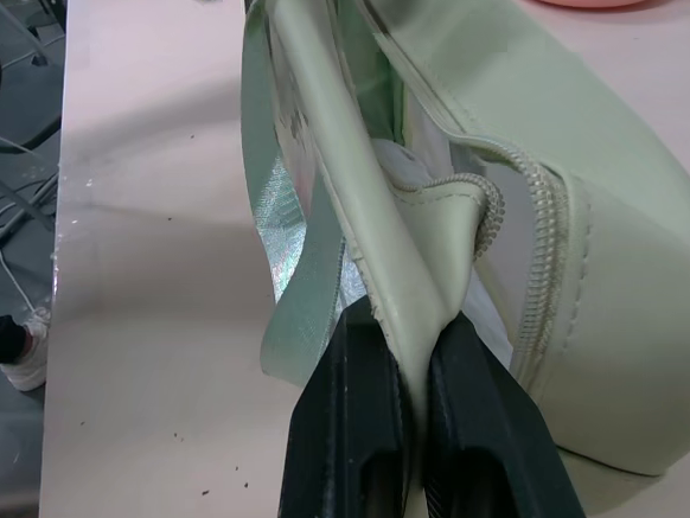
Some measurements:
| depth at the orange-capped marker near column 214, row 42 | Not in frame |
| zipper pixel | column 547, row 280 |
